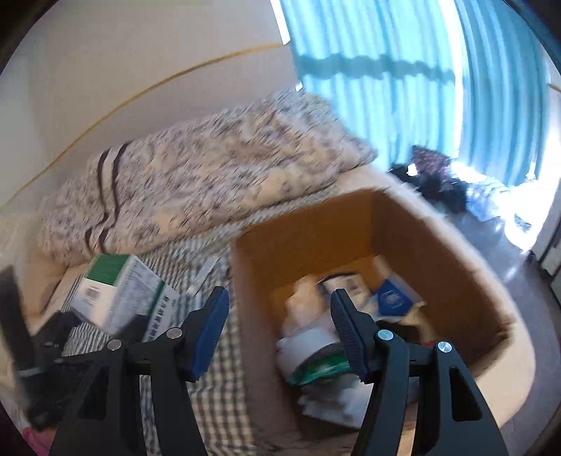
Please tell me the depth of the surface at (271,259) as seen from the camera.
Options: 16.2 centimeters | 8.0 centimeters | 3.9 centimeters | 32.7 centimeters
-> 32.7 centimeters
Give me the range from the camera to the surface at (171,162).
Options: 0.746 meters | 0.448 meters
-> 0.746 meters
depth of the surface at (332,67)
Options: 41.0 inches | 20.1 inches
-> 41.0 inches
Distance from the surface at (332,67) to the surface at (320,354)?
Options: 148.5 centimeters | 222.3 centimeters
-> 148.5 centimeters
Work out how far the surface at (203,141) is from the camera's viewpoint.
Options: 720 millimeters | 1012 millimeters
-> 720 millimeters
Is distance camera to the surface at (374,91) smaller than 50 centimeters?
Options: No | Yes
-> No
